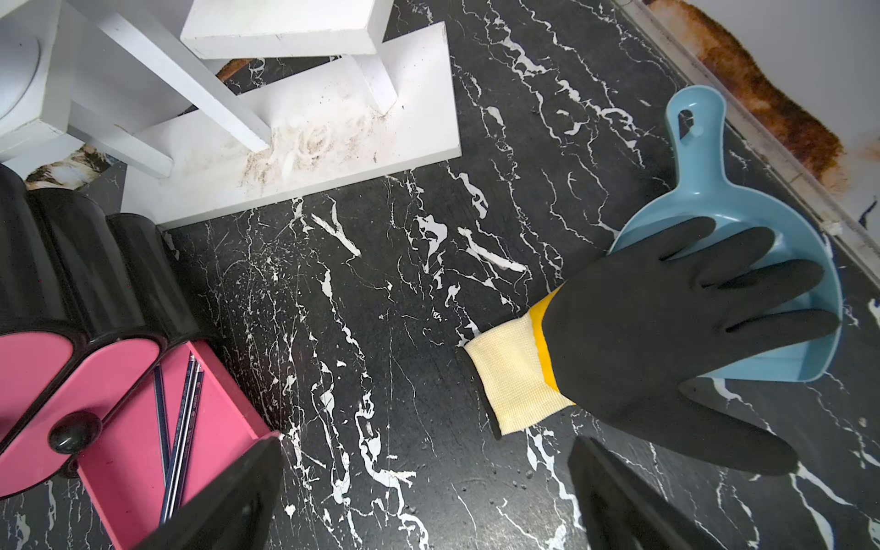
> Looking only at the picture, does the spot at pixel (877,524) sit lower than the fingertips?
Yes
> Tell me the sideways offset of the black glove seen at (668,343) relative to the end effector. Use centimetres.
Right: 16.8 centimetres
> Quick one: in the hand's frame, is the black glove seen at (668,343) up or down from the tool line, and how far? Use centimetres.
Down: 4.7 centimetres
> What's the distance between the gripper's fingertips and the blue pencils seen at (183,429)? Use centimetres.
About 35.3 centimetres
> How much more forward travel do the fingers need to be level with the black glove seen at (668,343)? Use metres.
About 0.113 metres
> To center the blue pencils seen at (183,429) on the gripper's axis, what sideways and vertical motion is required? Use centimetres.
Left: 25.6 centimetres, then down: 18.6 centimetres
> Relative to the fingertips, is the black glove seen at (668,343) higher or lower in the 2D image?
Higher
